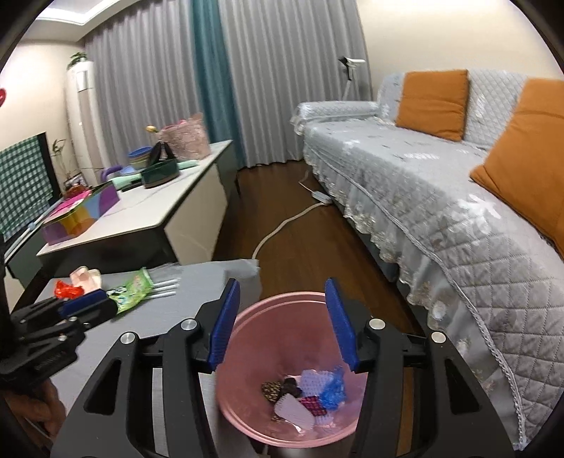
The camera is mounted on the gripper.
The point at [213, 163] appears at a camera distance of 81.1cm.
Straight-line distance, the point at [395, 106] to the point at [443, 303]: 144.9cm.
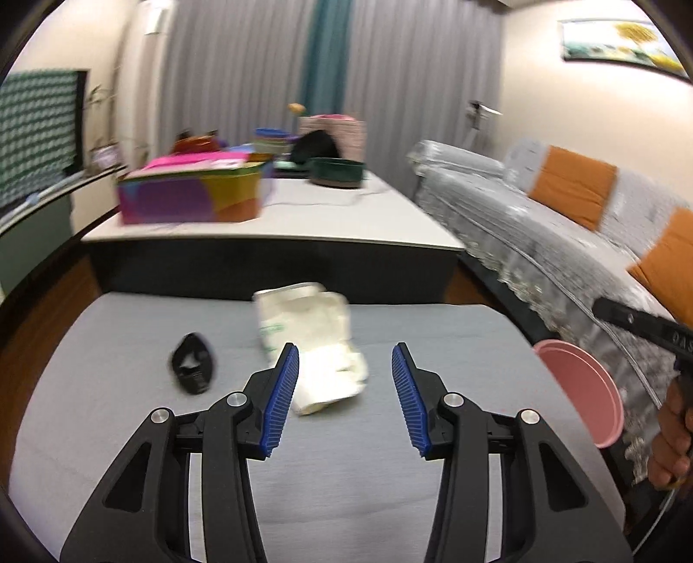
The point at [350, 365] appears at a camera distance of 26.4cm.
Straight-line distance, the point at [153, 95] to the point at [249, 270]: 193.9cm.
